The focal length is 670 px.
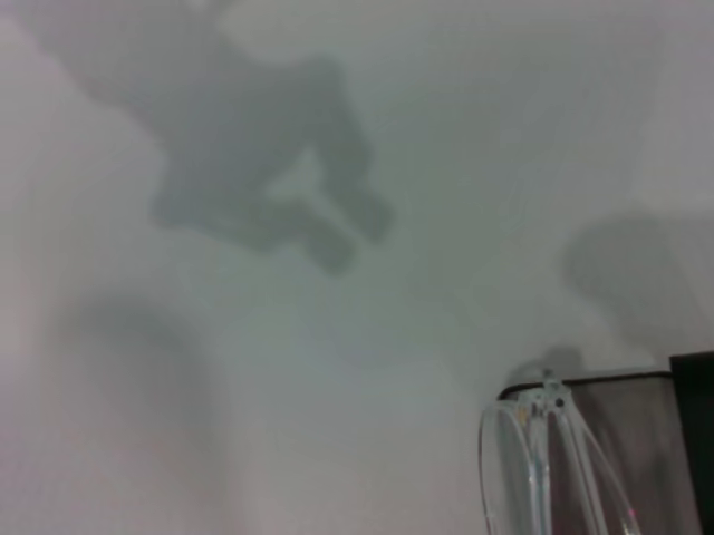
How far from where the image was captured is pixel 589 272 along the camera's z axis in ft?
0.864

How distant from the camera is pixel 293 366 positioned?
0.258m

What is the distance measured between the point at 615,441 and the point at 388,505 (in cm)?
8.3

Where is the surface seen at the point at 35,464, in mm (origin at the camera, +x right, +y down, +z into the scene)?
(-122, 72, 253)

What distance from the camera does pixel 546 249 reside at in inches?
10.48

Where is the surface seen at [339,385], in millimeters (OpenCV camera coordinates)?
(-9, 44, 256)

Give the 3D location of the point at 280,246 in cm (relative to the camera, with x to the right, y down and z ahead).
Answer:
(-3.4, -0.9, 27.0)

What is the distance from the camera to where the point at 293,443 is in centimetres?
25.1

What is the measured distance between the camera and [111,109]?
288mm

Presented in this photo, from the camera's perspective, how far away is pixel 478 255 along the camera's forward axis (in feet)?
0.875

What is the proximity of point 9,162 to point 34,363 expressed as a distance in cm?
8.7

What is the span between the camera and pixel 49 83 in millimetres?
293

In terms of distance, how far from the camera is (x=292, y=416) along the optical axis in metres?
0.254

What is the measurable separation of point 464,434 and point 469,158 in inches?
4.32

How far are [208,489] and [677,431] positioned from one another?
0.555 feet

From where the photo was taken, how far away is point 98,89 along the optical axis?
291 millimetres

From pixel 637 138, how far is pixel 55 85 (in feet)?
0.804

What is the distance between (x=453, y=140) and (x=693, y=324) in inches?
4.58
